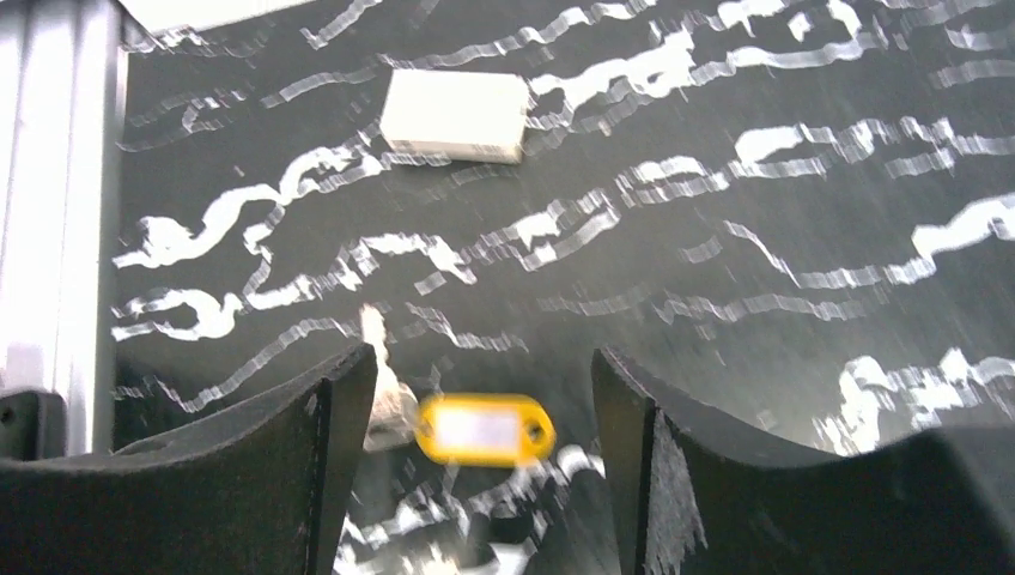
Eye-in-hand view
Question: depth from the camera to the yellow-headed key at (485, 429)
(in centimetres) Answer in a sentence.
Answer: The yellow-headed key at (485, 429) sits 18.4 cm from the camera.

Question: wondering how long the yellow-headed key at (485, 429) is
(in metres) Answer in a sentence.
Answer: The true length of the yellow-headed key at (485, 429), not its pixel size, is 0.050 m.

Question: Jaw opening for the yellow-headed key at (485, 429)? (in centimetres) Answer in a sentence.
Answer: The breadth of the yellow-headed key at (485, 429) is about 2.5 cm.

